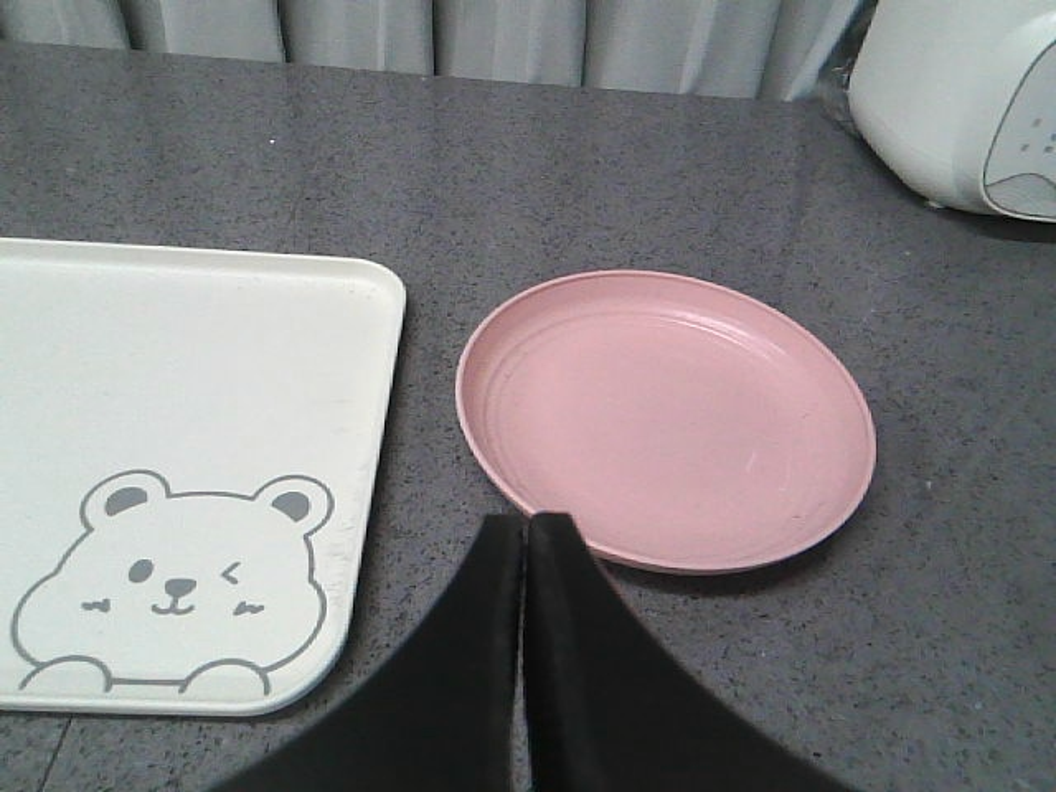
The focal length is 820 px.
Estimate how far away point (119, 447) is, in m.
0.378
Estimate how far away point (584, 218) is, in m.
0.562
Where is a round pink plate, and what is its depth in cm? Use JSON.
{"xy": [650, 405], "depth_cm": 42.0}
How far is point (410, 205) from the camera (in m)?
0.558
